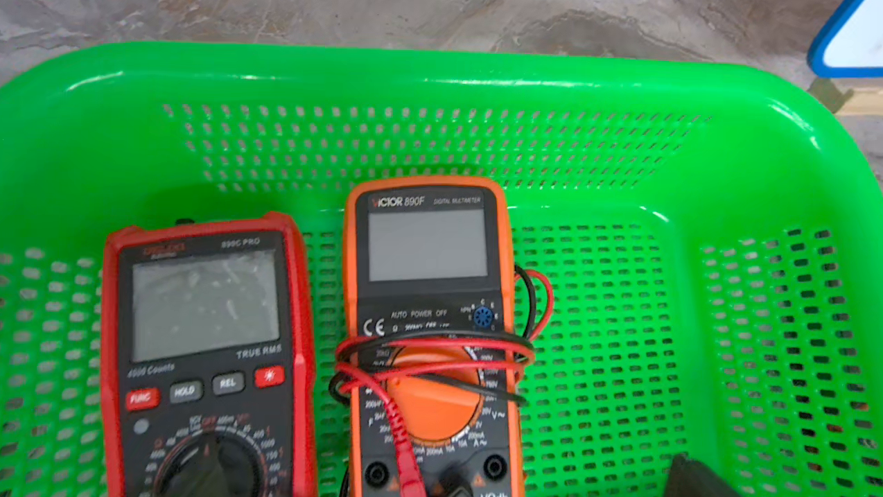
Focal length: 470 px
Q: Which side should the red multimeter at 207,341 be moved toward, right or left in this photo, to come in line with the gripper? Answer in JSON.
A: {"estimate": "right"}
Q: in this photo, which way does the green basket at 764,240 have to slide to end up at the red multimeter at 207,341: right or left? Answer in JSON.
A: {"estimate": "left"}
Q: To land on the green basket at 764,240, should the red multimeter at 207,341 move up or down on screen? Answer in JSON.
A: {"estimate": "up"}
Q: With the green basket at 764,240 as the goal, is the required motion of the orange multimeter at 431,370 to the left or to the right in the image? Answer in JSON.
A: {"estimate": "right"}
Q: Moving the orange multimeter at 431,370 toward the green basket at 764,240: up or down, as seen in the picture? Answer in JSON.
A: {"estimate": "up"}
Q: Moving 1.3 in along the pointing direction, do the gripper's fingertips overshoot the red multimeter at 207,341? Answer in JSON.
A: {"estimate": false}
